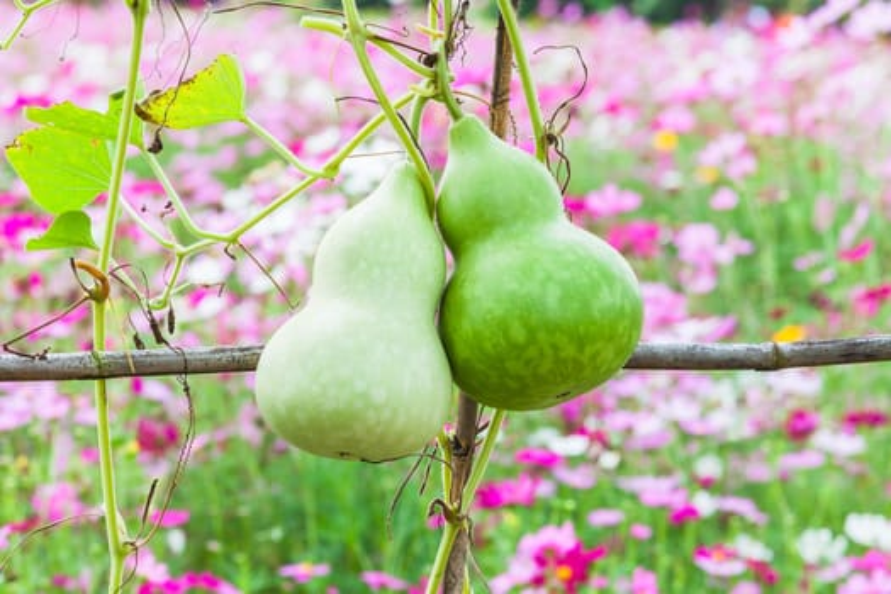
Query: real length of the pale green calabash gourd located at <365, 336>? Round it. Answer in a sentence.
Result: The estimate for the length of the pale green calabash gourd located at <365, 336> is 0.18 meters.
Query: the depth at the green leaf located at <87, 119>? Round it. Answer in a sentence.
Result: From the lens, the green leaf located at <87, 119> is about 1.16 meters away.
